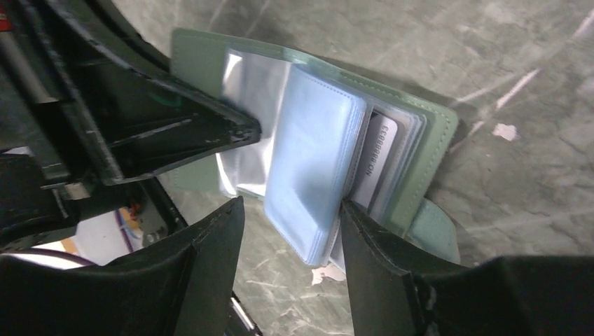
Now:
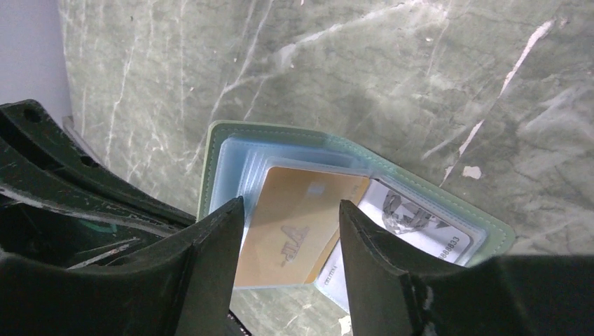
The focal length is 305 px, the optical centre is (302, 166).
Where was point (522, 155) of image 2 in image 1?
[575, 118]
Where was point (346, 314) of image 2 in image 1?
[321, 266]
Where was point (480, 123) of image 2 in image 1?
[533, 72]
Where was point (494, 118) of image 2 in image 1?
[554, 68]
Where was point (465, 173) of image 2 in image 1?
[496, 132]
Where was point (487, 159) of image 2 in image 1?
[529, 119]
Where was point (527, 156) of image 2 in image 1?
[580, 121]
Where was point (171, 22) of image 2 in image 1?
out of view
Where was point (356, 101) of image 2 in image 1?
[385, 26]
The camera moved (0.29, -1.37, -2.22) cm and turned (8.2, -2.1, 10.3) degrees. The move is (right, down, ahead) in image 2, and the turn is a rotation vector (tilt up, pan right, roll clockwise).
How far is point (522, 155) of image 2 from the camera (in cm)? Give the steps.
Match in image 1: (575, 118)
Lens distortion: small
Corrected for the turn = (575, 118) rotated by (-8.2, 2.1, -10.3) degrees = (580, 112)
Disparity in x = 580 - 522 = 58 px
Pixels from centre = 580 - 302 = 278 px
Depth = (focal length * move right - pixels from centre * move ahead) / disparity = (305 * 0.29 - 278 * (-2.22)) / 58 = (88.45 - (-617.16)) / 58 = 705.61 / 58 = 12.2 cm
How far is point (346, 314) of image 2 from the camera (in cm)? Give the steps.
Match in image 1: (321, 266)
Lens distortion: small
Corrected for the turn = (321, 266) rotated by (-8.2, 2.1, -10.3) degrees = (356, 311)
Disparity in x = 356 - 346 = 10 px
Pixels from centre = 356 - 302 = 54 px
Depth = (focal length * move right - pixels from centre * move ahead) / disparity = (305 * 0.29 - 54 * (-2.22)) / 10 = (88.45 - (-119.88)) / 10 = 208.33 / 10 = 20.8 cm
